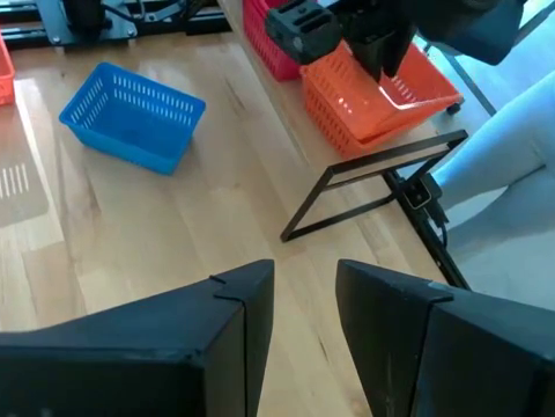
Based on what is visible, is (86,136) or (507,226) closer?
(86,136)

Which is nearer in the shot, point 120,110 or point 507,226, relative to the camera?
point 120,110

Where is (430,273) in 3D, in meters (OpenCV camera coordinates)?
(0.232, 0.099, 0.569)

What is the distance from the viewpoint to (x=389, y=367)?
73mm

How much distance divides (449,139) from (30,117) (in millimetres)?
554

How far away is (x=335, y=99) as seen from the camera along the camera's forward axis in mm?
381

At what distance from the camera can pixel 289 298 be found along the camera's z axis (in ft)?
1.628

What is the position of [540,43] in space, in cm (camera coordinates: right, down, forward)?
(147.6, -92.5, 211.5)

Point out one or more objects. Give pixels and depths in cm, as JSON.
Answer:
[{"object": "loose blue basket", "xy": [132, 114], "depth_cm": 55.6}]

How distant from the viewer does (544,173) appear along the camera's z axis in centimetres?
77.3

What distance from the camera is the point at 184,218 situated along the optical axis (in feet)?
1.670

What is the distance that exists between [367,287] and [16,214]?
1.638 feet

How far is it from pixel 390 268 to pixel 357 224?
81 mm

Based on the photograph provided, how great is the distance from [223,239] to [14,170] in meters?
0.283

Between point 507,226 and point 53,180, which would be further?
point 507,226

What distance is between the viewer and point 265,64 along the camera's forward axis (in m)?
0.456

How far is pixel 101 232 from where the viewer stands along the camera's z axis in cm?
46.9

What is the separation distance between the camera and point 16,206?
17.90 inches
